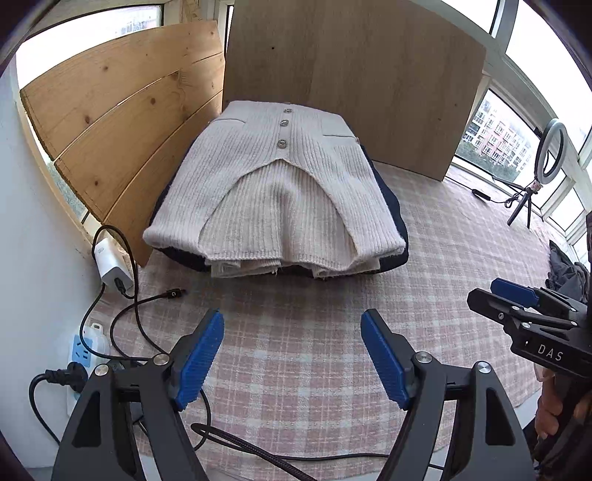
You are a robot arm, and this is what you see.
### how far between the wooden boards at [122, 119] and the cream cardigan at [281, 192]
In inches, please. Answer in JSON.
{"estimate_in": 8.4}

### Distance from camera: which is greater, the spot at pixel [306, 104] or the cream cardigan at [281, 192]? Answer in JSON.
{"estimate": "spot at pixel [306, 104]"}

### Depth estimate for the wooden boards at [122, 119], please. In inches, please. Answer in JSON.
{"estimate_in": 6.7}

### Range to the spot at pixel [221, 202], in inches? Answer in JSON.
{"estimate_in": 8.1}

### Find the real distance, not the image one, between the spot at pixel [306, 104] and the white charger at [110, 262]. In inches, please. Answer in JSON.
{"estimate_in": 16.6}

